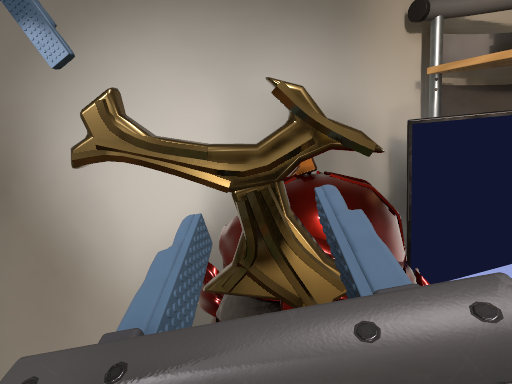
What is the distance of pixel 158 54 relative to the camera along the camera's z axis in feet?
2.331

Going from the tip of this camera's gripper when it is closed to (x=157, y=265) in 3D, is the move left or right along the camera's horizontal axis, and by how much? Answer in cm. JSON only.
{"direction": "left", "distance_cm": 4.1}

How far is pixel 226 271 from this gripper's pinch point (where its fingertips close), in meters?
0.049

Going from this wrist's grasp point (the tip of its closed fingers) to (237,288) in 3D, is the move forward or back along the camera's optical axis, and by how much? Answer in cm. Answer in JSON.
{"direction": "forward", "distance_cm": 2.6}

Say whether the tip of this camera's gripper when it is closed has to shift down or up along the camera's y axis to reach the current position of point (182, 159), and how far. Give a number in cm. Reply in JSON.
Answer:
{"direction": "up", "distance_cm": 3.1}

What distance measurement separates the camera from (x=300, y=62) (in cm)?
83.9

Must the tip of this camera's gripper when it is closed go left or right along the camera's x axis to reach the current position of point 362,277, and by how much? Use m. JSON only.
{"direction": "right", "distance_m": 0.028}

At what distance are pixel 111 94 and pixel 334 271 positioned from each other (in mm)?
159

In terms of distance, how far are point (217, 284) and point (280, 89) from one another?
0.387 ft

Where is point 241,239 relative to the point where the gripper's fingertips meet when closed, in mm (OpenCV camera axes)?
(-11, 15, 20)

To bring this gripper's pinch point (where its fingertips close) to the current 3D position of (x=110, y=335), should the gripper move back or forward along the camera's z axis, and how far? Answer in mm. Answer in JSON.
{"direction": "back", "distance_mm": 70}

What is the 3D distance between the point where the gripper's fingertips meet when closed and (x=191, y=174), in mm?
45

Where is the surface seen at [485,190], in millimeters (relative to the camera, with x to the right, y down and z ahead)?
(598, -4, 764)

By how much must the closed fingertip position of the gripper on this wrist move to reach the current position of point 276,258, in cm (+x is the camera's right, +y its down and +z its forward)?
(0.9, 2.6, 1.8)

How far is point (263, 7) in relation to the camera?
2.552 ft

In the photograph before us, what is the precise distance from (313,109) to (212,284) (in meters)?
0.118

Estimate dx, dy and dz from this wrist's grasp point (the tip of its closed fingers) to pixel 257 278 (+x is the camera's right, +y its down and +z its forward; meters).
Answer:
(-0.002, 0.038, 0.021)

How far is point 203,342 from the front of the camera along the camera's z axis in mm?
61

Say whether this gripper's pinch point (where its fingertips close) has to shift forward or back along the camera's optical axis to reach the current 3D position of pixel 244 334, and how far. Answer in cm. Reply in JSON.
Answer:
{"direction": "back", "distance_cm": 9.2}

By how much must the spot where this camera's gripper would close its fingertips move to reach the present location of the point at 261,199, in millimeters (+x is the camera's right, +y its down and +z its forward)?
(0, -9, 13)
